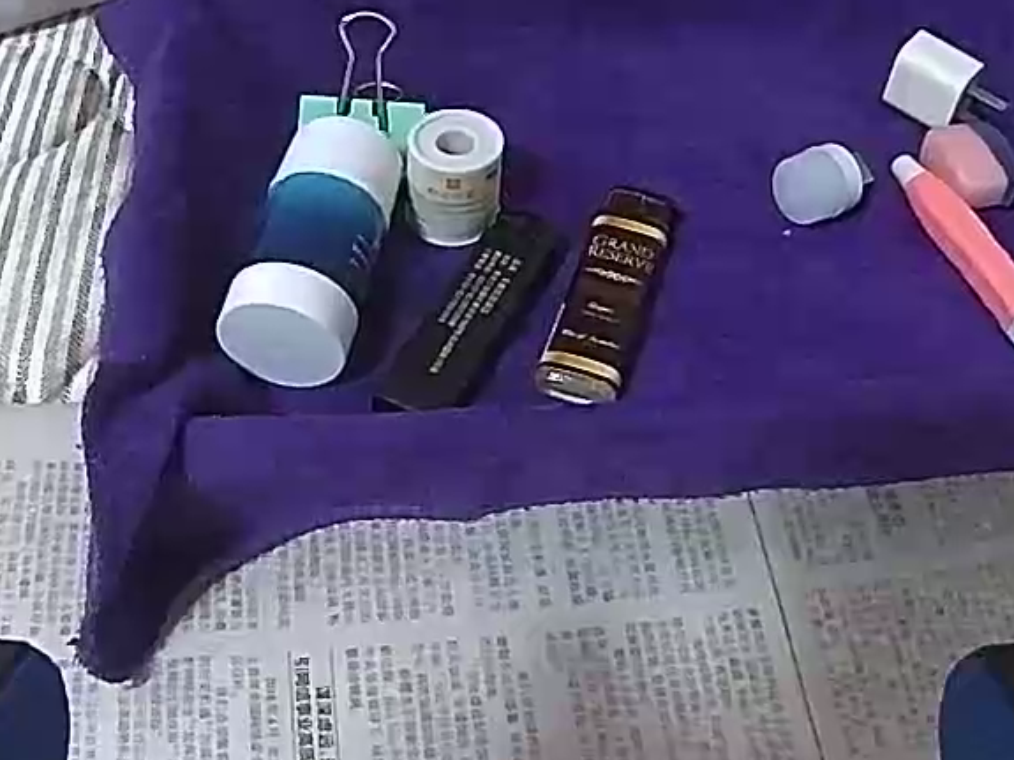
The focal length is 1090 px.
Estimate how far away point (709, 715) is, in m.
0.246
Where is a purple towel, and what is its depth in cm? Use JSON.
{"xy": [699, 41], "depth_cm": 39.6}
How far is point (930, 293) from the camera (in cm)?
32.9
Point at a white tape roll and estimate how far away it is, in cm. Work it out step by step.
Position in the image: (455, 175)
Opposite edges: (454, 108), (454, 247)
Span in pixels = 247 - 108 = 139 px
Physical span ≈ 4.2 cm
Distance = focal length × physical span / span in pixels = 1090 × 4.2 / 139 = 32.9 cm
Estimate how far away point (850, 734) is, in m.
0.242
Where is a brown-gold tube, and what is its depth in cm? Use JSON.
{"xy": [607, 293], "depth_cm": 30.8}
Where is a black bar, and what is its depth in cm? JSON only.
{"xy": [469, 309], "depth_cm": 30.0}
